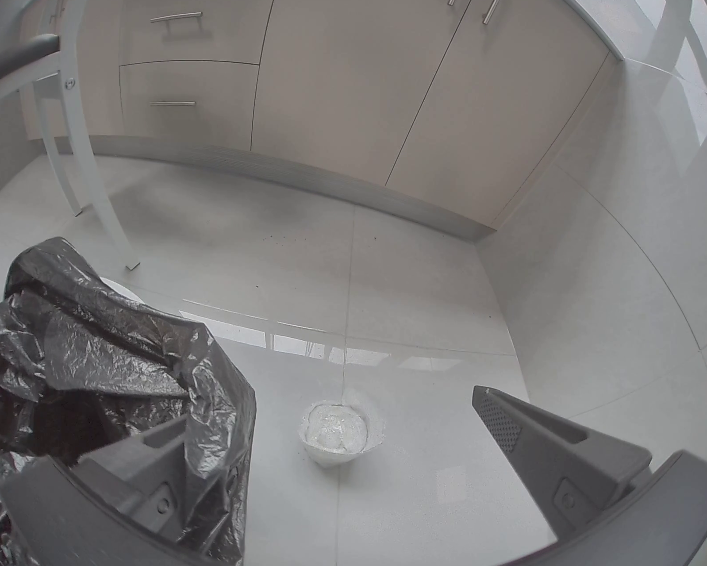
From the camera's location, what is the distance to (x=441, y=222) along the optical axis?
0.742 m

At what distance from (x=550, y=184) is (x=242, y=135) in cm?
84.7

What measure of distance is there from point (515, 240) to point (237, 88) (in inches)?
33.87

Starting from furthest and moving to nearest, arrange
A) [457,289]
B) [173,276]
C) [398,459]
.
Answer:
[457,289] → [173,276] → [398,459]

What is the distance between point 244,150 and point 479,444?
3.008 ft

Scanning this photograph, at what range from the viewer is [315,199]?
2.171 ft

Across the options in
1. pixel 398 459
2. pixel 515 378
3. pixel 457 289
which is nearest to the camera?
pixel 398 459

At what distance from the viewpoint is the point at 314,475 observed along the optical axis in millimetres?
270

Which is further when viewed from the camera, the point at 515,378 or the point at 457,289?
the point at 457,289

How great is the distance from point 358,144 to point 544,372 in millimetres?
722

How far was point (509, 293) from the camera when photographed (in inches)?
23.40

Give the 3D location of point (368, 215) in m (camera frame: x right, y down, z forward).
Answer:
(0.048, -0.210, 0.693)

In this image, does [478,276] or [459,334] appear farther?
[478,276]

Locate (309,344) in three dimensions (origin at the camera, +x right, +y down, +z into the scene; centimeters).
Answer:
(-7.9, 10.8, 39.5)

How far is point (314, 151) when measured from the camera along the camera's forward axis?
533mm

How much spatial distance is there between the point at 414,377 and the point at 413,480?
7.30 inches

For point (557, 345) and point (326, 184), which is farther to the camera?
point (326, 184)

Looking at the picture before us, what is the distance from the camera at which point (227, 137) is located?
0.496 m

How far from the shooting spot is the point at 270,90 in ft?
1.352

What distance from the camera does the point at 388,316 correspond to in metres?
0.484

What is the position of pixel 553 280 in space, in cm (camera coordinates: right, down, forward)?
(49.8, -0.3, 45.6)

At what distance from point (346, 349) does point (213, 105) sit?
0.659 metres

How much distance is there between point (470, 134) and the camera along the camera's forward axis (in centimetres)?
46.5
